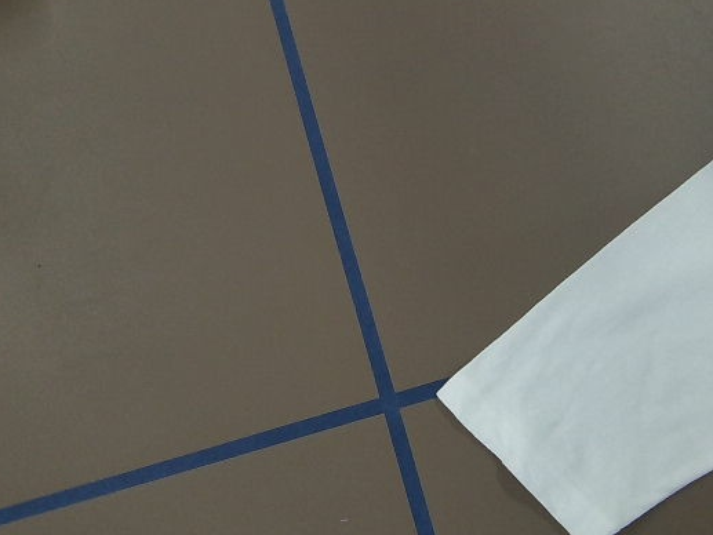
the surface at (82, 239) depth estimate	0.455m
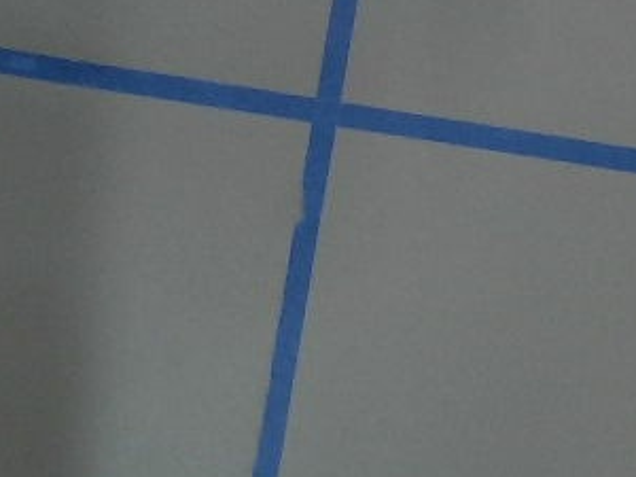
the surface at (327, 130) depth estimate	0.388m
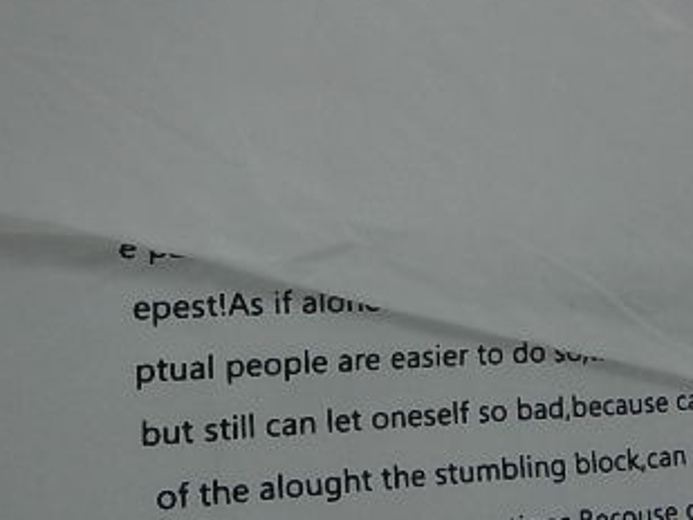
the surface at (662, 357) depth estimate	0.440m
